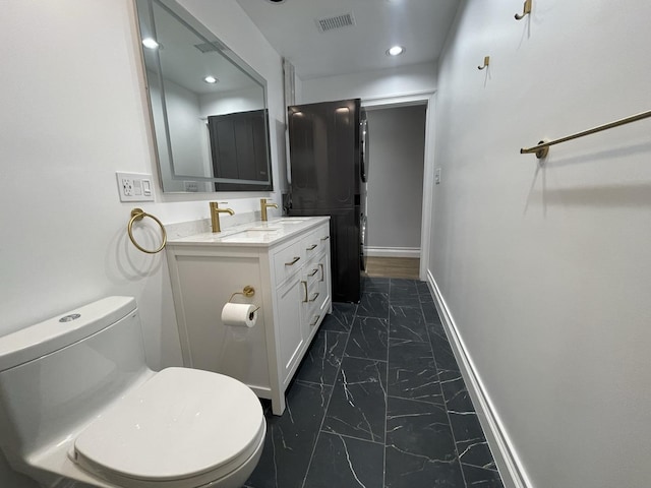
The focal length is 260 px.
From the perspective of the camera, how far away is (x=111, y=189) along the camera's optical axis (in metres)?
1.03

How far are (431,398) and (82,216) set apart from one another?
70.6 inches

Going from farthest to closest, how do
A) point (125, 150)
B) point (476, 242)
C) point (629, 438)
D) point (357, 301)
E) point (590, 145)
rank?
point (357, 301), point (476, 242), point (125, 150), point (590, 145), point (629, 438)

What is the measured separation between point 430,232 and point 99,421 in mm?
2962

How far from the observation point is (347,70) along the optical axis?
279 cm

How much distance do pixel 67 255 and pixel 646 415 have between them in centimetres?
158

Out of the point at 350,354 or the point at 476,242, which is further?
the point at 350,354

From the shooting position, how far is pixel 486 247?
1275 millimetres

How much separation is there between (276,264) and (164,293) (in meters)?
0.58

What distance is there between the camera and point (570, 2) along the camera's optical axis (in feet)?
2.31

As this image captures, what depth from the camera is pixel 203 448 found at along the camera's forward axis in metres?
0.68

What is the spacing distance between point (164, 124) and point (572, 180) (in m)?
1.60

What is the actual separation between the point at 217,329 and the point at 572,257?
141cm

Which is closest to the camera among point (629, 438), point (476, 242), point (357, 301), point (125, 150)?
point (629, 438)

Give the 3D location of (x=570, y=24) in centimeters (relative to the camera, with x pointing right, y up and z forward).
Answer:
(66, 60, 70)

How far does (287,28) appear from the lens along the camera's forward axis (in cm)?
210

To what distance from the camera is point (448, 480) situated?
1.01m

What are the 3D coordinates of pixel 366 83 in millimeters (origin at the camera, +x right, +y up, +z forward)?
(451, 1754, 2832)

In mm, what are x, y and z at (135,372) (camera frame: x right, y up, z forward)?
(-710, -481, 968)

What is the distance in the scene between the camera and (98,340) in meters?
0.83

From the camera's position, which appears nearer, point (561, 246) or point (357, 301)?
point (561, 246)

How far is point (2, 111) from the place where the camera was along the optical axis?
2.40 feet

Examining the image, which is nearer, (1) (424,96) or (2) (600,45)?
(2) (600,45)
